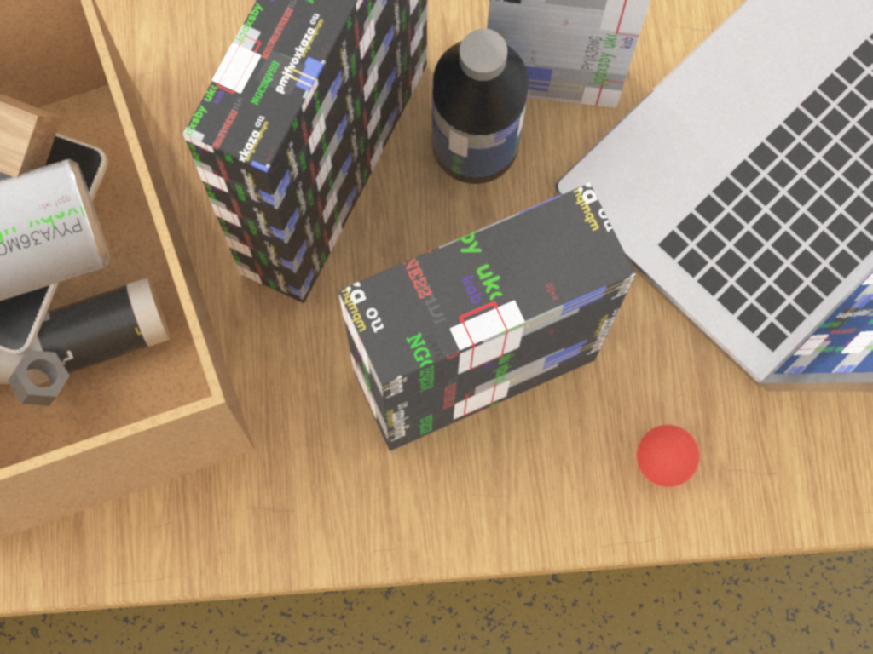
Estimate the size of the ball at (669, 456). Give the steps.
True size ≈ 4.2 cm
Opposite edges: (637, 456), (699, 456)
Size in pixels = 699 - 637 = 62 px
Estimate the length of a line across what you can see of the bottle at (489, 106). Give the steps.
True size ≈ 6.1 cm
Opposite edges: (432, 105), (525, 107)
Size in pixels = sqrt((525 - 432)^2 + (107 - 105)^2) = 93 px
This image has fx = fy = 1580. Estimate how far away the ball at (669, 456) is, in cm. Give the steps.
Depth = focal length * true size / size in pixels = 1580 * 4.2 / 62 = 107.0 cm
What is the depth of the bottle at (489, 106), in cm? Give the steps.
Depth = focal length * true size / size in pixels = 1580 * 6.1 / 93 = 103.6 cm
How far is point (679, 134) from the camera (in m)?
1.146
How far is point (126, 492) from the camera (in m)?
1.083
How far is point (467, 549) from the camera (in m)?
1.084
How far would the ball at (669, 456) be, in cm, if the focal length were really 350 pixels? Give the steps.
Depth = focal length * true size / size in pixels = 350 * 4.2 / 62 = 23.7 cm
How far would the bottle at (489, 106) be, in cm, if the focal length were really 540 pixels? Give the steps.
Depth = focal length * true size / size in pixels = 540 * 6.1 / 93 = 35.4 cm
